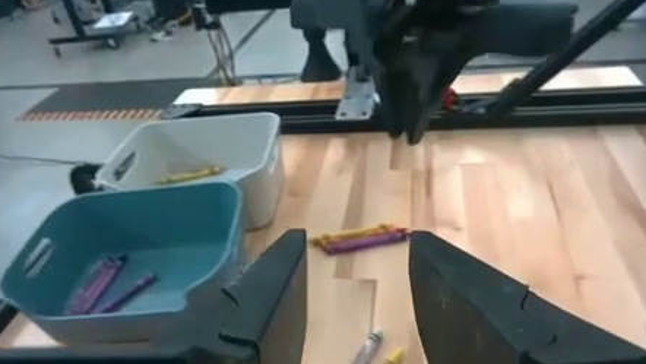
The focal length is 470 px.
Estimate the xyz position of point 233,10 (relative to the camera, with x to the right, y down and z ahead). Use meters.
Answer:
(-0.194, -0.368, 1.003)

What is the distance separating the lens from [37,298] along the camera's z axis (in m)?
0.43

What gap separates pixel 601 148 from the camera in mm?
576

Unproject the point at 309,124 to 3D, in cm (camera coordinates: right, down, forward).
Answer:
(-2.1, -8.4, 69.6)

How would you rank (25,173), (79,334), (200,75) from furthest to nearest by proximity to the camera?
(200,75), (25,173), (79,334)

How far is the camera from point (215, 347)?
58mm

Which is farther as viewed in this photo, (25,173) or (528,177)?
(25,173)

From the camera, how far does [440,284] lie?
0.09 m

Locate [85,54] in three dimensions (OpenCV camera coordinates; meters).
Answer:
(-2.020, -1.081, 3.944)

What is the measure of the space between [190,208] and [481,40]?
0.34m

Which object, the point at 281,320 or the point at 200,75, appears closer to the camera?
the point at 281,320

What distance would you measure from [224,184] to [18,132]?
3027mm

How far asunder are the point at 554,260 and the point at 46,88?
3.82 metres

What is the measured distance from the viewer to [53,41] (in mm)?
4197

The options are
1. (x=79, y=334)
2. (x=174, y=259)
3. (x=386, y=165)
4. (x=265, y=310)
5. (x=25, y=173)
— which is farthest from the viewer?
(x=25, y=173)

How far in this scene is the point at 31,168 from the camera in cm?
249.5

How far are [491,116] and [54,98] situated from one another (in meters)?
3.40

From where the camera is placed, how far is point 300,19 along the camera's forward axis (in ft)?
1.13

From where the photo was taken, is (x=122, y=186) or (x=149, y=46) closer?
(x=122, y=186)

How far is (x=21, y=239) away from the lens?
2.00 meters

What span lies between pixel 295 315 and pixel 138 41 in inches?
174.68

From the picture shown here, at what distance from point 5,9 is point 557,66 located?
5953mm

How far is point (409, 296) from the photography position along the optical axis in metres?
0.43
